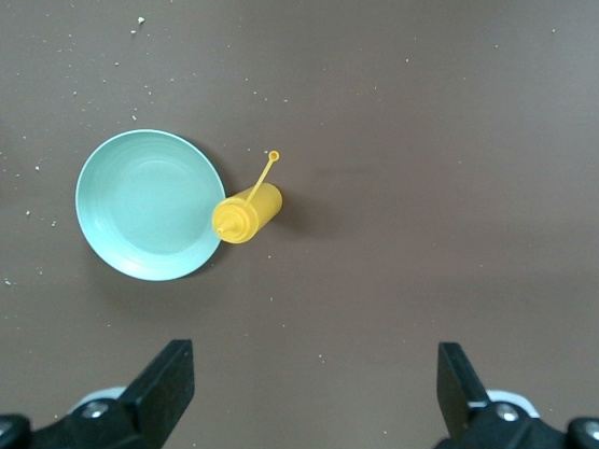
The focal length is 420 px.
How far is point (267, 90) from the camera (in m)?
0.536
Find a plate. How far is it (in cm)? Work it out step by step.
Position in the image: (149, 190)
Opposite edges: (140, 278), (157, 130)
Span in pixels = sqrt((157 - 140)**2 + (278 - 130)**2) = 149 px
Actual span ~ 19.7 cm
Depth = focal length * actual span / span in pixels = 420 * 19.7 / 149 = 55.5 cm
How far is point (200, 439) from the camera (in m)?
0.613
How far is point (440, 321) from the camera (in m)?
0.578
